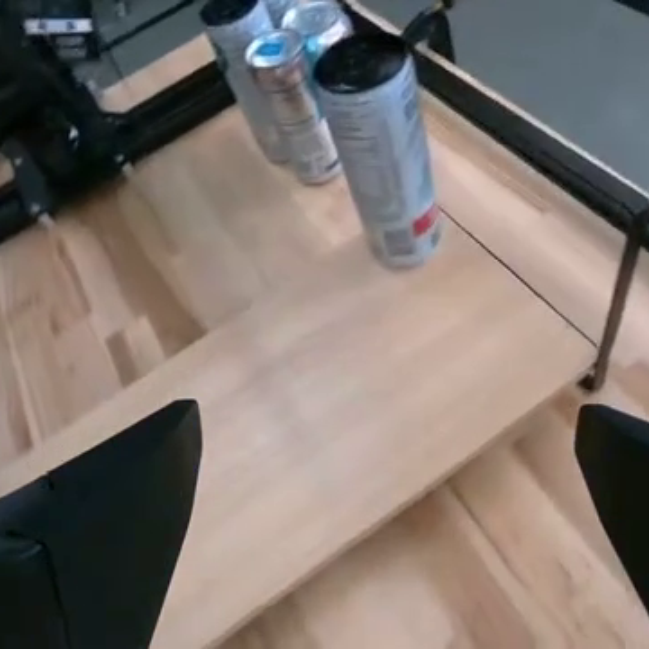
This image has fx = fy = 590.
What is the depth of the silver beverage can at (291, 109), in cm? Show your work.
Real size ≈ 13.5 cm
Edge pixels: (270, 33), (313, 182)
Apparent size = √((313 − 270)² + (182 − 33)²) = 155 px
Distance = focal length × real size / apparent size = 590 × 13.5 / 155 = 51.4 cm
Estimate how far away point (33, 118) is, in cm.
60.1
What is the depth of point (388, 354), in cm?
40.0
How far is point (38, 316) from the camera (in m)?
0.574
